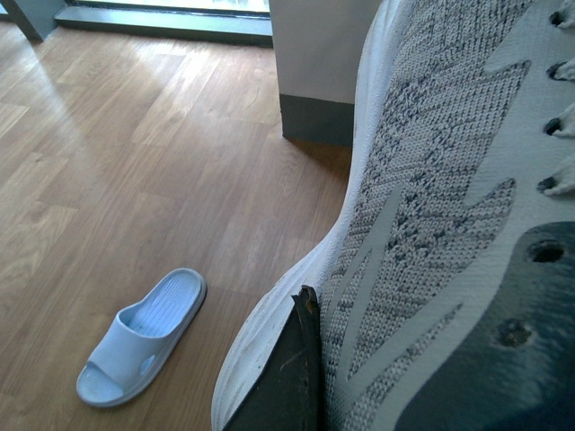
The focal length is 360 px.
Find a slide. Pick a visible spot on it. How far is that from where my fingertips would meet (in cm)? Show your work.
Where the fingertips would meet: at (318, 294), depth ~ 10.2 cm
Slide: at (143, 337), depth ~ 52.5 cm
Forward = object depth - fingertip depth = 52.5 - 10.2 = 42.3 cm
Right of the fingertips ~ -22.1 cm
Down from the fingertips ~ 15.3 cm
Distance = sqrt(forward**2 + right**2 + down**2) = sqrt(42.3**2 + (-22.1)**2 + 15.3**2) = 50.1 cm
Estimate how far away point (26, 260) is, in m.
0.671
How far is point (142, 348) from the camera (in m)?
0.528
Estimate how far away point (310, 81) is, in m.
0.609
